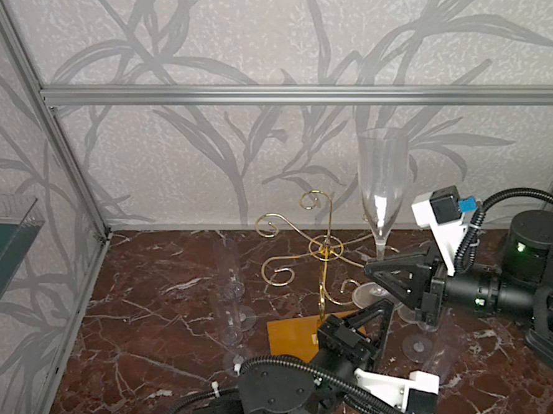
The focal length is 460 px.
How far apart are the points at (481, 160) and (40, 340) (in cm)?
111.0
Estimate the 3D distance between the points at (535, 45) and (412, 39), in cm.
25.1
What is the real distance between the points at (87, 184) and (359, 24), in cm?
74.2
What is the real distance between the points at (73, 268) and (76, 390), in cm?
34.0
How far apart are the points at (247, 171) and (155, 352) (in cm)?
48.9
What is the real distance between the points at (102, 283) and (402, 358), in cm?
73.7
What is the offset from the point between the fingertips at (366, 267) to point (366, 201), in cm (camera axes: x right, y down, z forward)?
-0.8, -7.7, -5.1
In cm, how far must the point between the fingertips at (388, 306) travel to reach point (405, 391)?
11.7
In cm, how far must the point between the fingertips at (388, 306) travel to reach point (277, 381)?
20.6
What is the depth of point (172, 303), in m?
1.085
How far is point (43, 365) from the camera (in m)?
1.010
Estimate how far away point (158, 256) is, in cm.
118.4
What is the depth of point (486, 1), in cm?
85.1
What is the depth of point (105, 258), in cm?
117.7
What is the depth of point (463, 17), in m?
0.871
